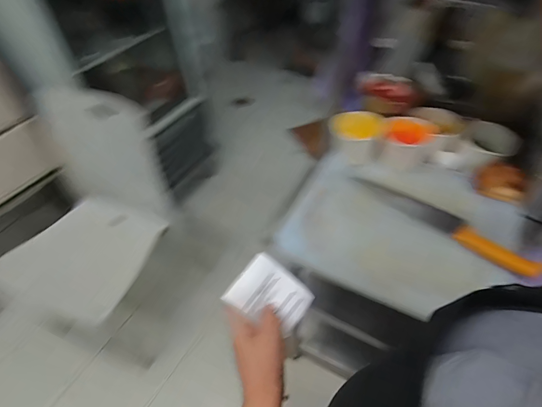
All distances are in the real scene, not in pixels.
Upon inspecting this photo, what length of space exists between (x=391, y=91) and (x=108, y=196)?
965 mm

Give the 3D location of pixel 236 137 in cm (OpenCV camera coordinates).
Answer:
(-19.6, -37.7, 203.0)

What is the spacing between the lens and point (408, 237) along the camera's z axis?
618 mm

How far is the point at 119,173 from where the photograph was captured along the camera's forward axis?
116.8cm

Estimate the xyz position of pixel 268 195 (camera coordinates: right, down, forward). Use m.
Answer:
(-0.009, -0.040, 1.768)

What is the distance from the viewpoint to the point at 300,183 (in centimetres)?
176.9

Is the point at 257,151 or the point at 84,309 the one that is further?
the point at 257,151

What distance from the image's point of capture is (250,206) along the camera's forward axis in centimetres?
175.3

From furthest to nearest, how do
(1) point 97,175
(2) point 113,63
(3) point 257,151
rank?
(3) point 257,151
(2) point 113,63
(1) point 97,175

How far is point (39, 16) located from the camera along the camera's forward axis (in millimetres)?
980

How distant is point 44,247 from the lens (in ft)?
3.933

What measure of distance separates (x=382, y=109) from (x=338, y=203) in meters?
0.227

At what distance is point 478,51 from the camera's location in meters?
0.750

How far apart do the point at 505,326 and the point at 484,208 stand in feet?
1.504

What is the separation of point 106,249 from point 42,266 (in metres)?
0.195

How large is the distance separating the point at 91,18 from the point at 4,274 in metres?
0.888

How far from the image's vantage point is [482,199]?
66.3 centimetres

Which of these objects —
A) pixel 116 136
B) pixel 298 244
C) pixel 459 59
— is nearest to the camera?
pixel 298 244

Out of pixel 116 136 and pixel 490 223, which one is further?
pixel 116 136

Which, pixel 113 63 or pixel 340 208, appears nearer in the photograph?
pixel 340 208

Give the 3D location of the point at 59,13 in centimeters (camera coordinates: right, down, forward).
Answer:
(-68.1, -61.3, 118.7)

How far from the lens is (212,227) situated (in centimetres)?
166.3

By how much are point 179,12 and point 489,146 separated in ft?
3.712
